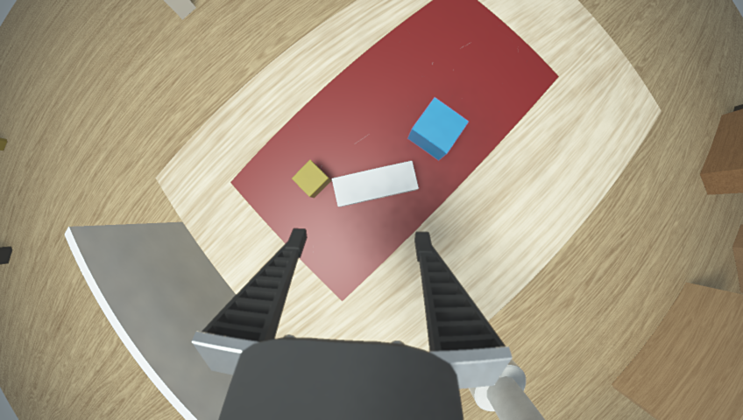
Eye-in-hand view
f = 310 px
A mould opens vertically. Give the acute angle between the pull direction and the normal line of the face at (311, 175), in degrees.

0 deg

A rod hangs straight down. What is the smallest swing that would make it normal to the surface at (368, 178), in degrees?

0 deg

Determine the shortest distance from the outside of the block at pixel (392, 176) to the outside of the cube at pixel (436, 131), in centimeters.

2.9 centimetres

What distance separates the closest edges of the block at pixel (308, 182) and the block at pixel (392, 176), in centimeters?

0.4 centimetres

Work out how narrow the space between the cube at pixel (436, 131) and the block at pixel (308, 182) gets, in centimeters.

12.1 centimetres

